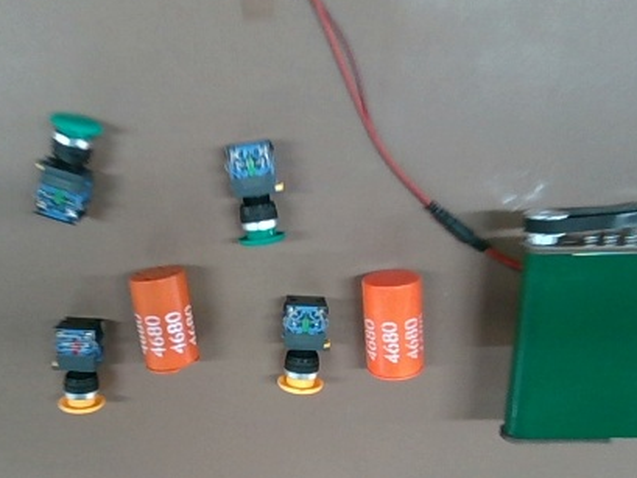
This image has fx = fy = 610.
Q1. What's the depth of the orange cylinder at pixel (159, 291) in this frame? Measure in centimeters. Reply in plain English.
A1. Relative to the camera, the orange cylinder at pixel (159, 291) sits at a depth of 47.2 centimeters.

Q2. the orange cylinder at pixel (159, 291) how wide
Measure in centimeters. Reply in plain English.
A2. To grasp the orange cylinder at pixel (159, 291), the gripper must open about 4.6 centimeters.

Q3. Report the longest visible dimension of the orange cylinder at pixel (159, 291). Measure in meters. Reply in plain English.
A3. Measured end to end, the orange cylinder at pixel (159, 291) is approximately 0.084 meters.

